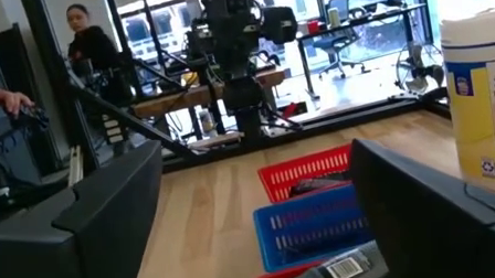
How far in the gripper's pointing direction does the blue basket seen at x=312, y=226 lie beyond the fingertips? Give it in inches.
9.5
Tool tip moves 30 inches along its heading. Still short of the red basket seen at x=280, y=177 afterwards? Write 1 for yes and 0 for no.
0
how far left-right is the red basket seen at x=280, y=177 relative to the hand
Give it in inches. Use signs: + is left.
-2.4
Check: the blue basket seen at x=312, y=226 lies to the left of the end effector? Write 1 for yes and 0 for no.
0
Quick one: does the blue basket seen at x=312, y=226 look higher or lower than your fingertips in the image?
lower
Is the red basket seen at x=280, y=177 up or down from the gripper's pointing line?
down
